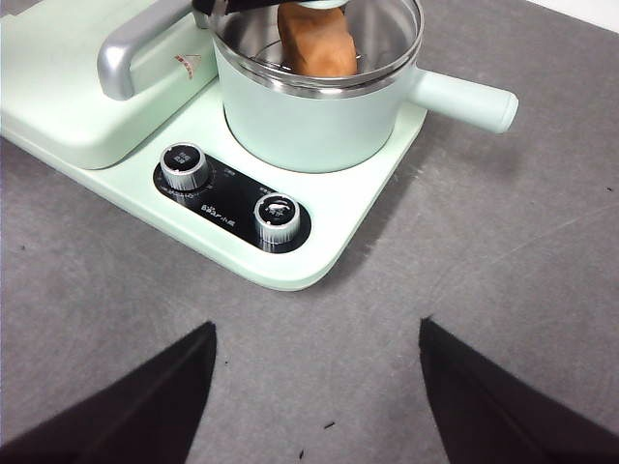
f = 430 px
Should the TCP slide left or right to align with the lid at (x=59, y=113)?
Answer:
I'd say left.
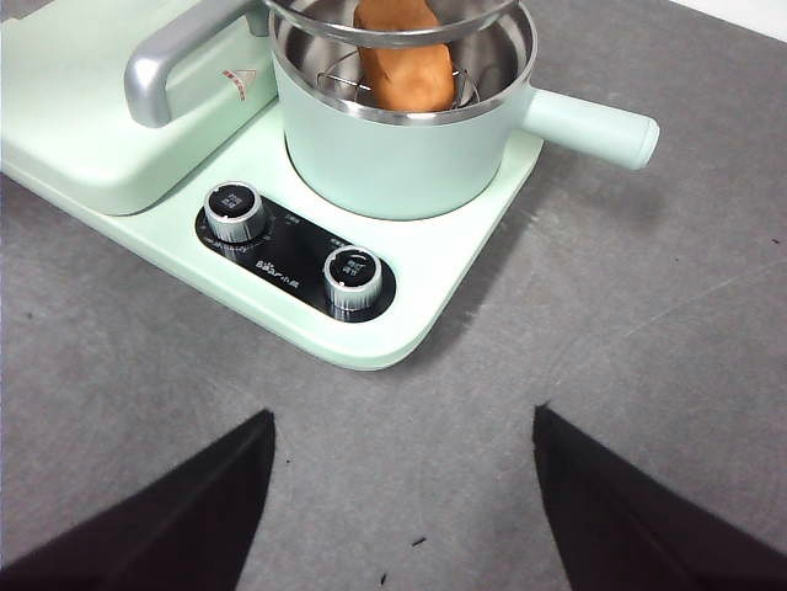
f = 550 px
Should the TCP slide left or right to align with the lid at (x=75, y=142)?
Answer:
I'd say left.
